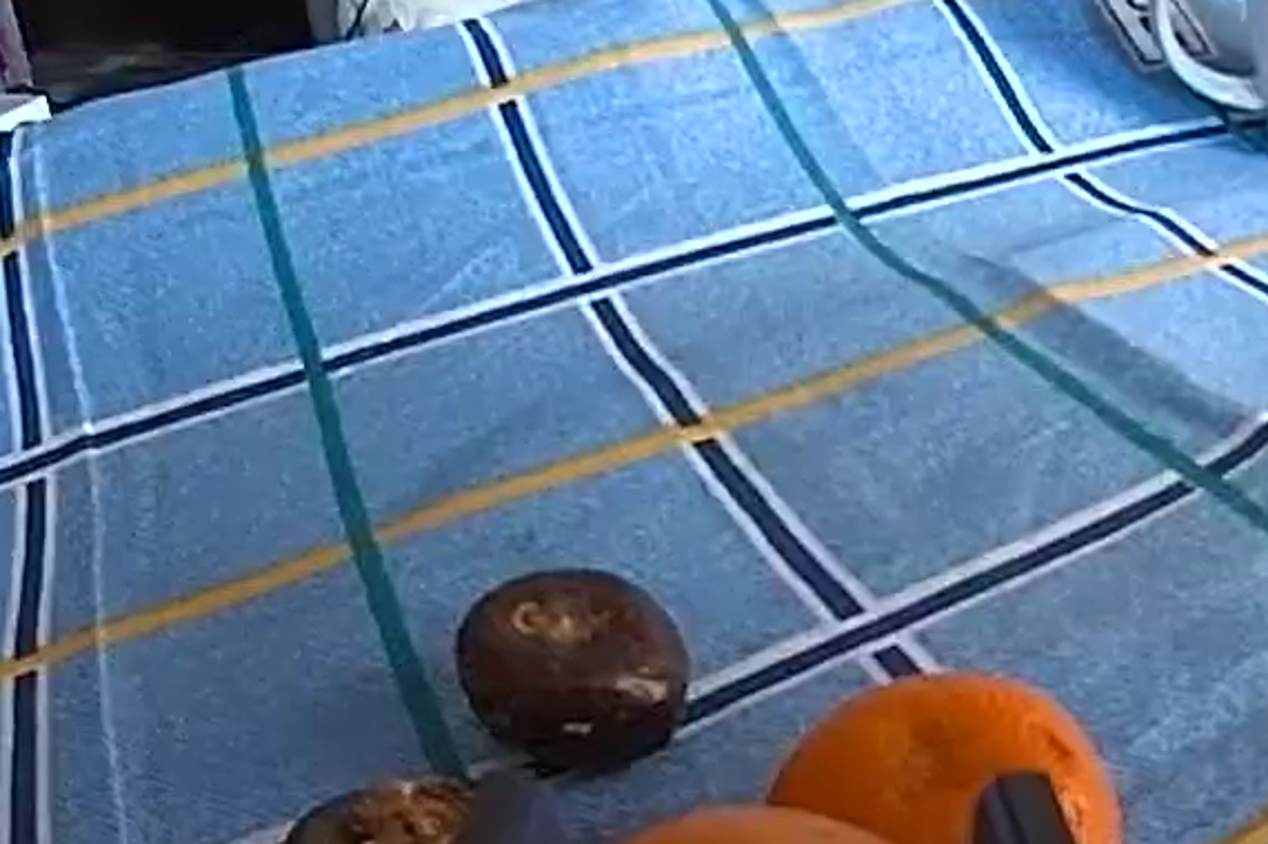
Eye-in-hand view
Moving sideways, through which edge could the smaller orange near <907, 756> leave the frame after the shorter trip: right or left? -> right
If the smaller orange near <907, 756> slides right in the image, does the sideways gap between it and the dark fruit near <574, 667> get smaller? -> no
